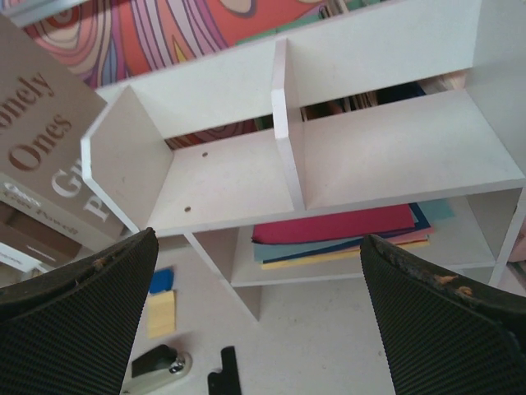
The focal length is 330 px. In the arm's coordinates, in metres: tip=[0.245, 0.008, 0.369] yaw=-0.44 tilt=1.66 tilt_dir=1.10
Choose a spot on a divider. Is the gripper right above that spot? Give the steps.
Divider: pixel (288, 121)
Spot straight below the gripper: (313, 344)
Gap right in the picture ≈ 0.016 m, ignoring height (the point only appears left of the landing spot because of the viewpoint)
Gap up in the picture ≈ 0.131 m
Picture right, in the arm's axes = (cos(yaw), sin(yaw)) = (cos(-0.44), sin(-0.44)) = (0.905, -0.426)
Picture up, in the arm's axes = (-sin(yaw), cos(yaw)) = (0.426, 0.905)
Move = gap right × picture right + gap up × picture up = 0.016 × (0.905, -0.426) + 0.131 × (0.426, 0.905) = (0.070, 0.112) m
Target = tip + move = (0.245, 0.008) + (0.070, 0.112) = (0.315, 0.120) m
Length of the move = √(0.070² + 0.112²) = 0.132 m
Lined up (within 0.02 m)? 0.132 ≥ 0.02, so no
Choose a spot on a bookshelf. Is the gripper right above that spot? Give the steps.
Bookshelf: pixel (454, 144)
Spot straight below the gripper: (313, 344)
Gap right in the picture ≈ 0.157 m
Gap up in the picture ≈ 0.166 m
Picture right, in the arm's axes = (cos(yaw), sin(yaw)) = (cos(-0.44), sin(-0.44)) = (0.905, -0.426)
Picture up, in the arm's axes = (-sin(yaw), cos(yaw)) = (0.426, 0.905)
Move = gap right × picture right + gap up × picture up = 0.157 × (0.905, -0.426) + 0.166 × (0.426, 0.905) = (0.213, 0.083) m
Target = tip + move = (0.245, 0.008) + (0.213, 0.083) = (0.458, 0.091) m
Length of the move = √(0.213² + 0.083²) = 0.229 m
Lined up (within 0.02 m)? 0.229 ≥ 0.02, so no
